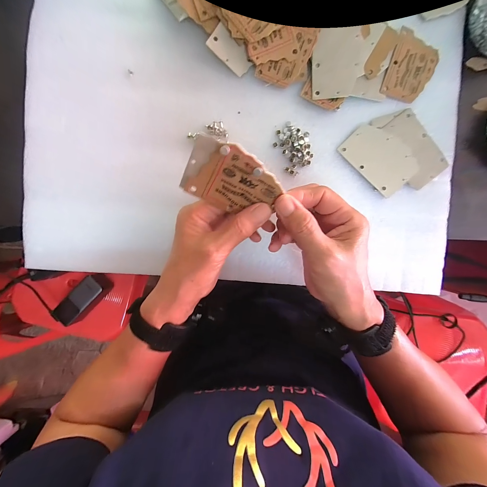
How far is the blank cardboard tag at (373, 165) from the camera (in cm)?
25.7
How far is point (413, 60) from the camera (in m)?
0.25
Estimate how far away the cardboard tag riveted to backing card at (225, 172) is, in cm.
17.9
